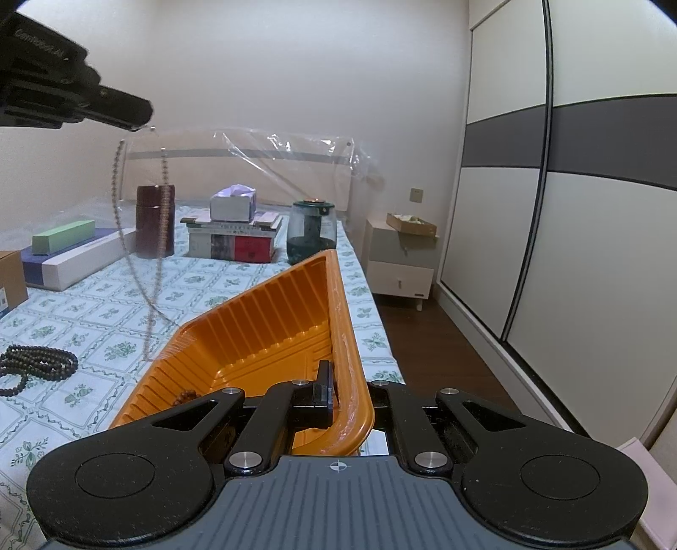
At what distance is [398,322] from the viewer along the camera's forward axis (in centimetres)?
174.3

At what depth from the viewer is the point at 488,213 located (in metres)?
1.490

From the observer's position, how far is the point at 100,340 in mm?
340

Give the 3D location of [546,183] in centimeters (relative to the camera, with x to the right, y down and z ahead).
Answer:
(85.1, -44.3, 103.1)

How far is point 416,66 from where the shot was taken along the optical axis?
1626 millimetres

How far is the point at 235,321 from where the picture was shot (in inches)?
13.11

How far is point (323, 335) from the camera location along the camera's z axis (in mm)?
290

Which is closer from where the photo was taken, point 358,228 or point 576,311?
point 576,311

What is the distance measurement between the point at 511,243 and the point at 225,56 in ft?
6.643

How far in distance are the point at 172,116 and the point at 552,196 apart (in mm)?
2174

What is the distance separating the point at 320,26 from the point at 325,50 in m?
0.201

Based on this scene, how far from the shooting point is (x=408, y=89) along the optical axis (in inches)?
66.27

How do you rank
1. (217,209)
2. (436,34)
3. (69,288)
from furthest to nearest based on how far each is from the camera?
(436,34), (217,209), (69,288)

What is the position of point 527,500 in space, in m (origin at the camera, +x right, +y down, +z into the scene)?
(0.032, 0.035, 0.037)

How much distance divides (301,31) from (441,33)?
0.950 m

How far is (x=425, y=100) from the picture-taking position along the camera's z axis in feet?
5.607

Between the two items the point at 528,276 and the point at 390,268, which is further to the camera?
the point at 390,268

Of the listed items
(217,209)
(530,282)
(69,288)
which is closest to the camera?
(69,288)

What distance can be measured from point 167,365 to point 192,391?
0.035 metres

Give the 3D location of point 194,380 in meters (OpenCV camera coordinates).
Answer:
(-0.146, 0.089, 0.291)

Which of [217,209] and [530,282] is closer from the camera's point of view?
[217,209]

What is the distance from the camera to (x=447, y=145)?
181.7 cm

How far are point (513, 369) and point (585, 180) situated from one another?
0.793 metres
